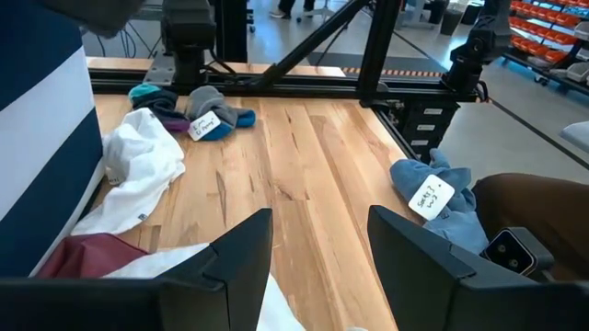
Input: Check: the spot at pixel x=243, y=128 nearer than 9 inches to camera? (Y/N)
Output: N
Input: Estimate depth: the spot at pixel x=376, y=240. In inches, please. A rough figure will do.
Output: Approx. 4 inches
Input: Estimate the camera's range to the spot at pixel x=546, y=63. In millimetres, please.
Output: Approx. 3241 millimetres
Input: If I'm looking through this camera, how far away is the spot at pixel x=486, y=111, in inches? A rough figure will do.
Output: Approx. 99 inches
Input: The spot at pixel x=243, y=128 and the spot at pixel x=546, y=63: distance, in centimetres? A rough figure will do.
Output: Approx. 408 centimetres
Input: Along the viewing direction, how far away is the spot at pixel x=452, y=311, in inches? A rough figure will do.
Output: Approx. 2 inches
